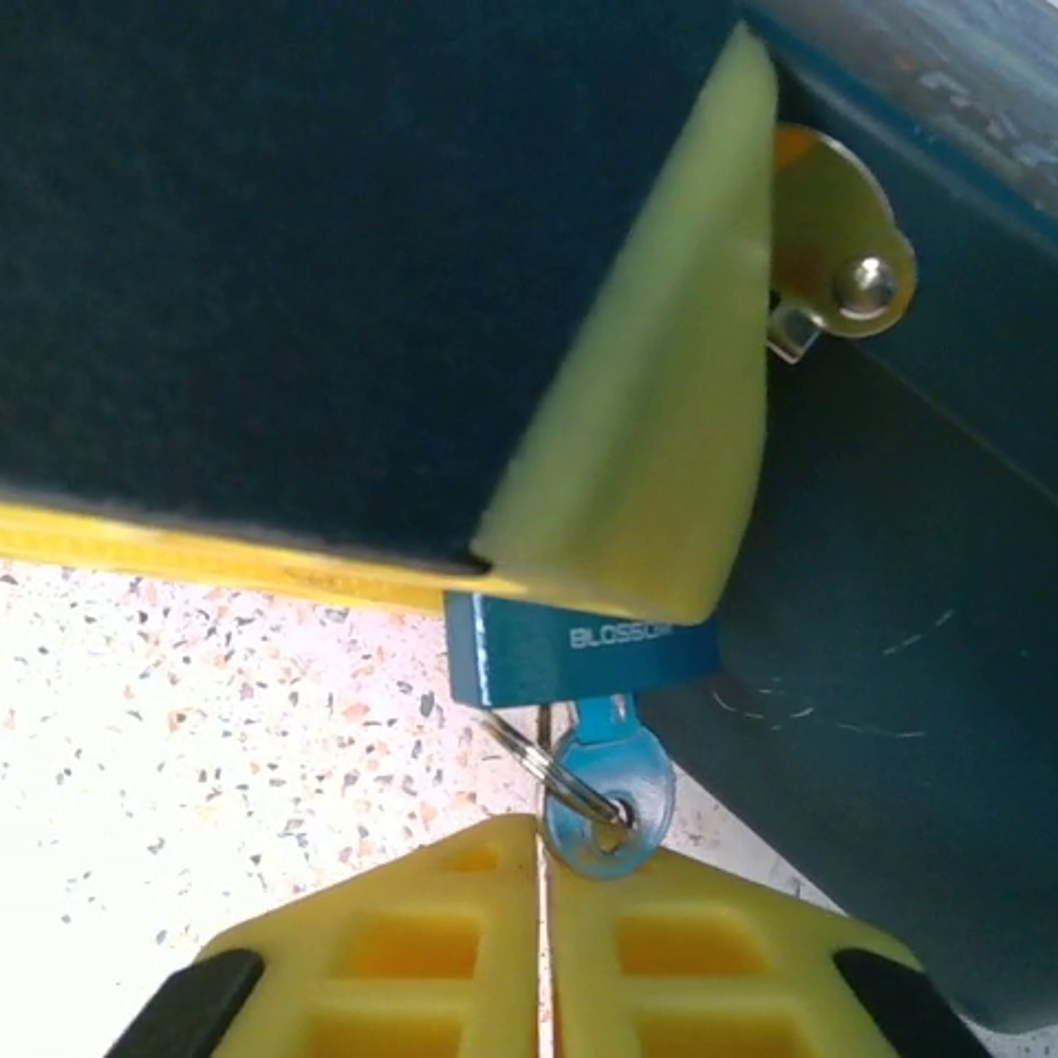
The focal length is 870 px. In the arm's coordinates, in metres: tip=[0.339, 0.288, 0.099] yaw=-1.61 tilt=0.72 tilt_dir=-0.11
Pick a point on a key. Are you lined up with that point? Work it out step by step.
Key: pixel (609, 796)
Where the gripper would land, going straight down: (514, 815)
Gap right in the picture ≈ 0.005 m
Gap up in the picture ≈ 0.006 m
Picture right, in the arm's axes = (cos(yaw), sin(yaw)) = (cos(-1.61), sin(-1.61)) = (-0.039, -0.999)
Picture up, in the arm's axes = (-sin(yaw), cos(yaw)) = (0.999, -0.039)
Move = gap right × picture right + gap up × picture up = 0.005 × (-0.039, -0.999) + 0.006 × (0.999, -0.039) = (0.006, -0.005) m
Goal = tip + move = (0.339, 0.288) + (0.006, -0.005) = (0.345, 0.283) m
Distance to move = √(0.006² + (-0.005)²) = 0.008 m
Lined up (within 0.02 m)? 0.008 < 0.02, so yes
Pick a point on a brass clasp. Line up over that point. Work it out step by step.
Brass clasp: pixel (840, 232)
Where the gripper would land, going straight down: (514, 815)
Gap right in the picture ≈ 0.021 m
Gap up in the picture ≈ 0.050 m
Picture right, in the arm's axes = (cos(yaw), sin(yaw)) = (cos(-1.61), sin(-1.61)) = (-0.039, -0.999)
Picture up, in the arm's axes = (-sin(yaw), cos(yaw)) = (0.999, -0.039)
Move = gap right × picture right + gap up × picture up = 0.021 × (-0.039, -0.999) + 0.050 × (0.999, -0.039) = (0.049, -0.023) m
Goal = tip + move = (0.339, 0.288) + (0.049, -0.023) = (0.388, 0.265) m
Distance to move = √(0.049² + (-0.023)²) = 0.054 m
Lined up to begin with (within 0.02 m)? 0.054 ≥ 0.02, so no
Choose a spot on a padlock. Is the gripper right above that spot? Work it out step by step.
Padlock: pixel (576, 644)
Where the gripper would land, going straight down: (514, 815)
Gap right in the picture ≈ 0.001 m
Gap up in the picture ≈ 0.019 m
Picture right, in the arm's axes = (cos(yaw), sin(yaw)) = (cos(-1.61), sin(-1.61)) = (-0.039, -0.999)
Picture up, in the arm's axes = (-sin(yaw), cos(yaw)) = (0.999, -0.039)
Move = gap right × picture right + gap up × picture up = 0.001 × (-0.039, -0.999) + 0.019 × (0.999, -0.039) = (0.019, -0.002) m
Goal = tip + move = (0.339, 0.288) + (0.019, -0.002) = (0.358, 0.286) m
Distance to move = √(0.019² + (-0.002)²) = 0.019 m
Lined up (within 0.02 m)? 0.019 < 0.02, so yes
